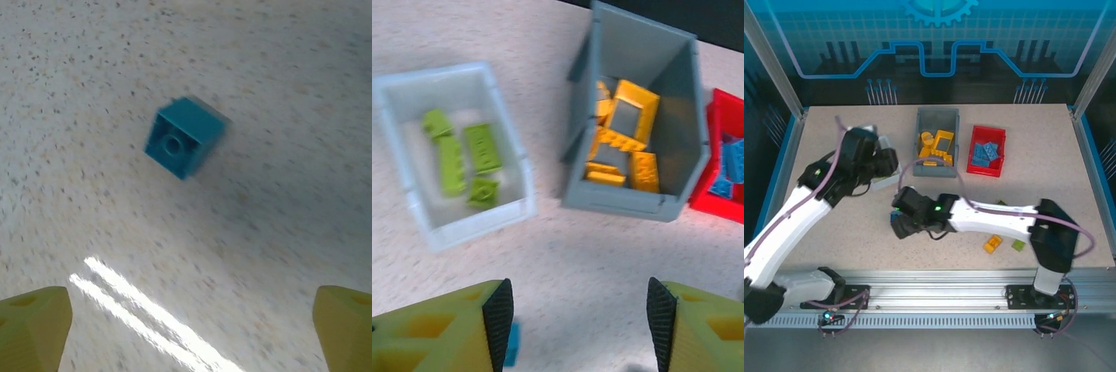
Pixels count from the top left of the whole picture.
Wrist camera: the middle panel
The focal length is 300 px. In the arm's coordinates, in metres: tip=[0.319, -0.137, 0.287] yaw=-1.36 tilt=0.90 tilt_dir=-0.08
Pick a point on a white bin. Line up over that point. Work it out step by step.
White bin: at (476, 225)
Where the gripper would land: (497, 300)
Gap right in the picture: about -0.032 m
Gap up in the picture: about 0.073 m
Picture right, in the arm's axes = (cos(yaw), sin(yaw)) = (cos(-1.36), sin(-1.36)) = (0.209, -0.978)
Picture up, in the arm's axes = (-sin(yaw), cos(yaw)) = (0.978, 0.209)
Move = gap right * picture right + gap up * picture up = -0.032 * (0.209, -0.978) + 0.073 * (0.978, 0.209) = (0.065, 0.047) m
New position = tip + move = (0.319, -0.137) + (0.065, 0.047) = (0.384, -0.090) m
Distance to move = sqrt(0.065^2 + 0.047^2) = 0.080 m
Lined up before moving (within 0.02 m)? 0.080 >= 0.02, so no
